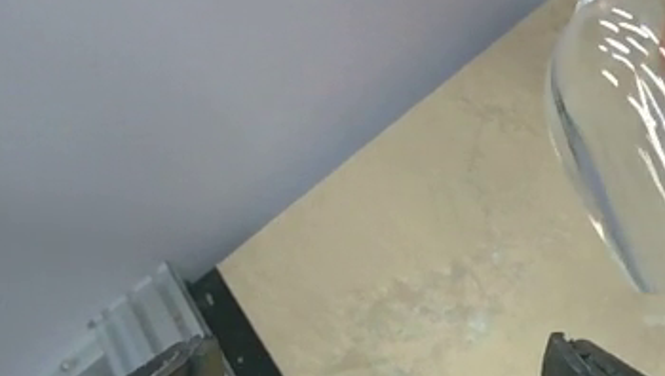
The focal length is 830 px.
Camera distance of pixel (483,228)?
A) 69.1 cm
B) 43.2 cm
A

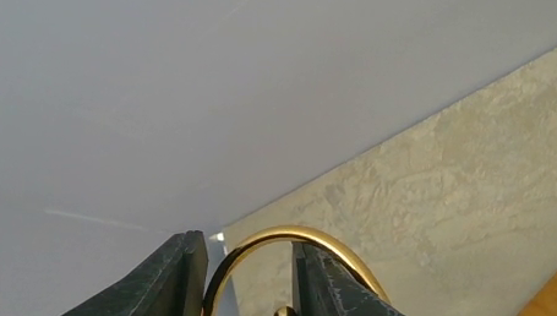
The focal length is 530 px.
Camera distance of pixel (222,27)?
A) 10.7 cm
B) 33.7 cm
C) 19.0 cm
B

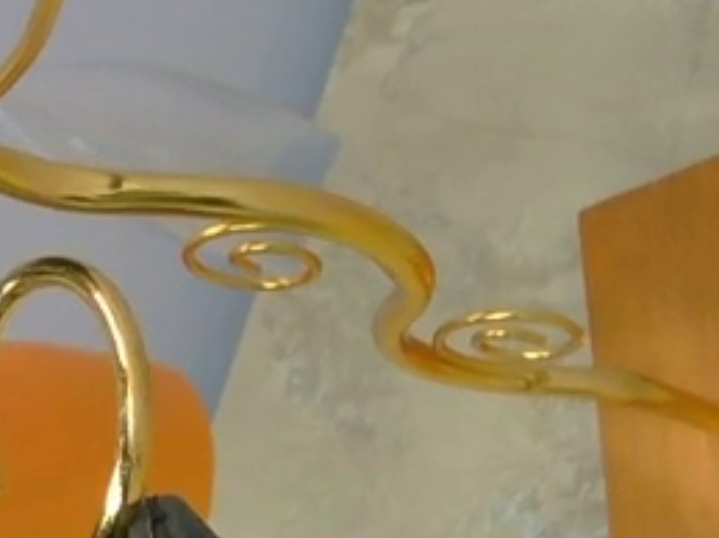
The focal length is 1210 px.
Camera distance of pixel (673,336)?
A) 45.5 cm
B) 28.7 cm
A

